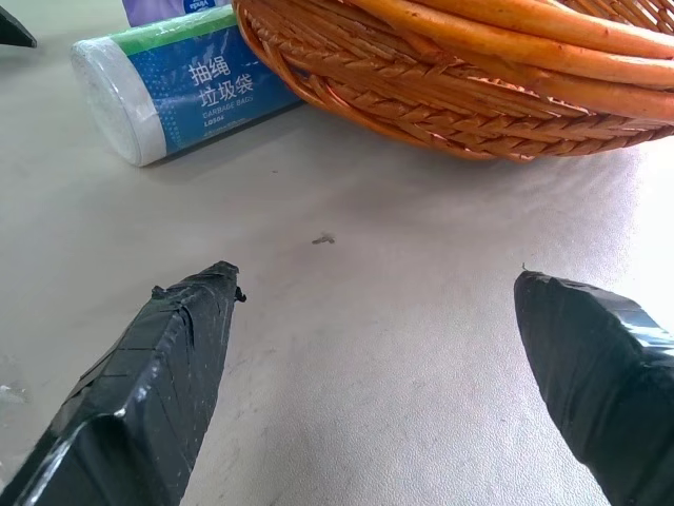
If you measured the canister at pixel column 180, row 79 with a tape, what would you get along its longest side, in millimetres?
79 millimetres
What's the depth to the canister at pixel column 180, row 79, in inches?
6.9 inches
